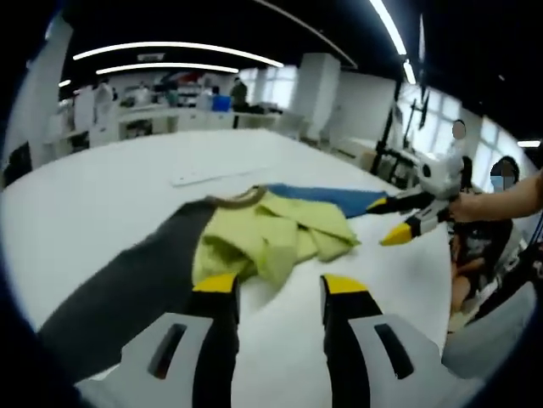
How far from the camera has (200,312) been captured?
0.065 meters

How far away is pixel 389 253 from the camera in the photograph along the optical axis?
28.2cm

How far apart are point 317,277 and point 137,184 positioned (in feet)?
1.390

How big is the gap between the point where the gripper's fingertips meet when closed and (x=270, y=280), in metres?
0.081

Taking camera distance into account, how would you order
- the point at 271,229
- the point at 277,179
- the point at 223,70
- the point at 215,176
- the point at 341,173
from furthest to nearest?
the point at 223,70 > the point at 341,173 > the point at 277,179 > the point at 215,176 > the point at 271,229

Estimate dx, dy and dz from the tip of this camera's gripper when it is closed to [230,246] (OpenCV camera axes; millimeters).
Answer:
(-54, 4, 77)

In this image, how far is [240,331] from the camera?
14.2cm

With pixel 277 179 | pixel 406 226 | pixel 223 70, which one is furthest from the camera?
pixel 223 70

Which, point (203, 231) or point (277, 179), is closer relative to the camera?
point (203, 231)

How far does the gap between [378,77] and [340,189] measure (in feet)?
15.503

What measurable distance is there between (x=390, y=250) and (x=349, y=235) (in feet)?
0.338

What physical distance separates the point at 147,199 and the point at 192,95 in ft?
19.536

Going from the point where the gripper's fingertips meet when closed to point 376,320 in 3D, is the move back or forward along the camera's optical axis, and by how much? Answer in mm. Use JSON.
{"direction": "back", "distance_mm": 65}

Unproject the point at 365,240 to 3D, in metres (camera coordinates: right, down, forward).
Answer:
(0.163, 0.077, 0.308)

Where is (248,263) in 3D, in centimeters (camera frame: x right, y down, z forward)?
(-3.8, 7.8, 20.9)

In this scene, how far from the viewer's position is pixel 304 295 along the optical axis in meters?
0.193

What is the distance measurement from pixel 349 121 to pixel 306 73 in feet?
5.315

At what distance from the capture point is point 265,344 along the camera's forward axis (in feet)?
0.436

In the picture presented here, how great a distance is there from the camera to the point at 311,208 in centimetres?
35.8

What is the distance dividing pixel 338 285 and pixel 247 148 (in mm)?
673

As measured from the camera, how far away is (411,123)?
4.602ft

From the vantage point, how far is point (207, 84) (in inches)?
184.68

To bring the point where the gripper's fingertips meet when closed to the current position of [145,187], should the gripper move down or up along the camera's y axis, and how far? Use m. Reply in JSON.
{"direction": "up", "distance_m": 0.079}

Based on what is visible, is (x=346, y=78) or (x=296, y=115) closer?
(x=296, y=115)

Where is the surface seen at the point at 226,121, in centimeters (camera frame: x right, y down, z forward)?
(-70.6, -104.0, 217.8)

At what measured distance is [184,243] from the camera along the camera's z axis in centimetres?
21.9

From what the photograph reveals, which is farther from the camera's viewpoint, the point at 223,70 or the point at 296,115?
the point at 223,70
